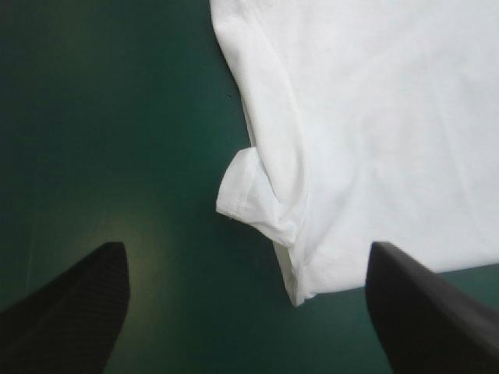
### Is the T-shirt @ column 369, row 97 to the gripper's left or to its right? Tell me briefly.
Hmm, right.

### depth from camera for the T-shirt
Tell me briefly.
Estimated at 0.303 m.

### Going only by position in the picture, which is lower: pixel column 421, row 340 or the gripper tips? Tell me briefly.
In the picture, pixel column 421, row 340 appears lower than the gripper tips.

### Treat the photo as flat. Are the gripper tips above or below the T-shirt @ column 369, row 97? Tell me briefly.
The gripper tips appear below the T-shirt @ column 369, row 97 in the photo.

